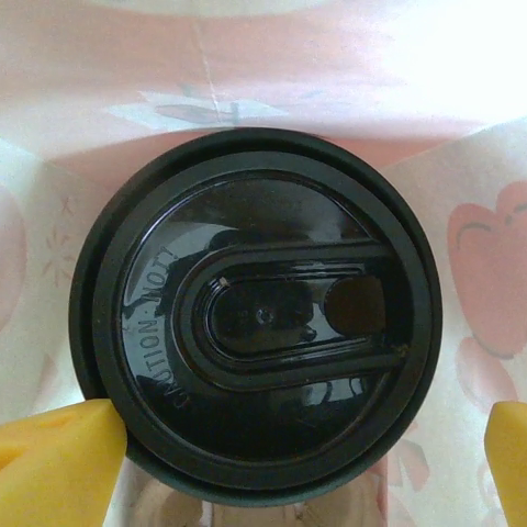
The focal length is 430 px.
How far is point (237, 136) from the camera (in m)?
0.108
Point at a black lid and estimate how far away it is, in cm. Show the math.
Location: (256, 296)
Opposite edges: (148, 165), (366, 467)
Apparent size = √((366 − 148)² + (467 − 165)²) = 372 px
Physical size ≈ 8.9 cm
Distance from the camera = focal length × physical size ÷ apparent size = 430 × 8.9 ÷ 372 = 10.3 cm
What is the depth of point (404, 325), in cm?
10.4
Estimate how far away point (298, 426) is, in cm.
10.2
